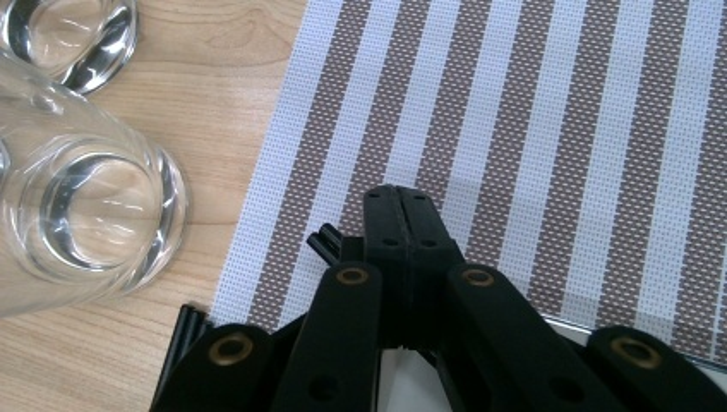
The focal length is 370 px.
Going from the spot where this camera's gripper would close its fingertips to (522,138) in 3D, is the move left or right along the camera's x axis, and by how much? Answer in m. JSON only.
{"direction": "right", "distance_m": 0.048}

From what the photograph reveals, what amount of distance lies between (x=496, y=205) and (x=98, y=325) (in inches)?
6.02

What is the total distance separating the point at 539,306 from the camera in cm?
12.3

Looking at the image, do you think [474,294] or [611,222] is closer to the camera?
[474,294]

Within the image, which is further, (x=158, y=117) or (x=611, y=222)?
(x=158, y=117)

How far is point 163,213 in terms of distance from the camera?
0.132m

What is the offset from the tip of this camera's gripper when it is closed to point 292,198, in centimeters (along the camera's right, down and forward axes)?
(-3.5, -0.9, 2.6)

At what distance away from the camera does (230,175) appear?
0.142 m

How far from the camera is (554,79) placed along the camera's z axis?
0.442ft

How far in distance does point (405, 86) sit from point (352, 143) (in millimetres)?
29

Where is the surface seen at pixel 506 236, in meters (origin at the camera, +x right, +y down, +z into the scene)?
(0.049, 0.010, 0.128)

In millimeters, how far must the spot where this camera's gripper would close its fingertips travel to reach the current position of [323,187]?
37

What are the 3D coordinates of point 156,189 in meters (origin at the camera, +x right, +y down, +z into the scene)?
(-0.074, -0.006, 0.134)

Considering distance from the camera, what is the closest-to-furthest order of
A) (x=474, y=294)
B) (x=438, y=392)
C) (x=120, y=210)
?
(x=474, y=294) < (x=438, y=392) < (x=120, y=210)

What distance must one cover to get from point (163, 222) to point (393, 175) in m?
0.084

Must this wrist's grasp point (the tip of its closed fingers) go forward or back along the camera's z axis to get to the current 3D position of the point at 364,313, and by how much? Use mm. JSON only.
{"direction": "back", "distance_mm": 50}

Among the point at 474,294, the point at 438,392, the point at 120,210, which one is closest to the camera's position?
the point at 474,294

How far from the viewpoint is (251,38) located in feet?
0.494

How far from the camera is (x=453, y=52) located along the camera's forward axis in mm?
140

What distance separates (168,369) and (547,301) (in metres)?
0.132

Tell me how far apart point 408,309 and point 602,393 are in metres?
0.039

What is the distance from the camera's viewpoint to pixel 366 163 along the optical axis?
0.450 ft

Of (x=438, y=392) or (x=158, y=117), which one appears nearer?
(x=438, y=392)

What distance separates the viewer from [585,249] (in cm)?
12.4

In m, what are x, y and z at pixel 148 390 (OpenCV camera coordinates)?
(-0.077, 0.067, 0.133)

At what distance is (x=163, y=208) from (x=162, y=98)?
0.050 meters

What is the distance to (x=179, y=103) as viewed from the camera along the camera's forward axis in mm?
150
